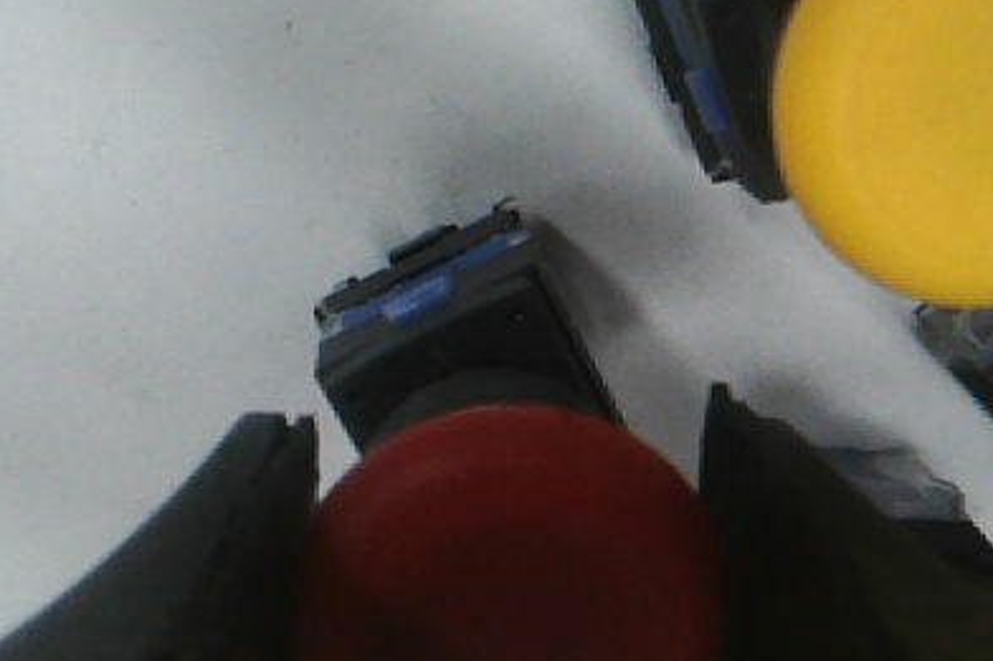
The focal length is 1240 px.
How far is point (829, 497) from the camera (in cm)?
10.3
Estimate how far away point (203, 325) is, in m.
0.182
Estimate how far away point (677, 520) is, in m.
0.106
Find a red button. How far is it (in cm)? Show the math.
Pixel: (510, 631)
Edge pixels: (300, 612), (718, 612)
Size in pixels = 718 − 300 = 418 px
Physical size ≈ 3.5 cm
Depth = focal length × physical size ÷ size in pixels = 1240 × 3.5 ÷ 418 = 10.4 cm
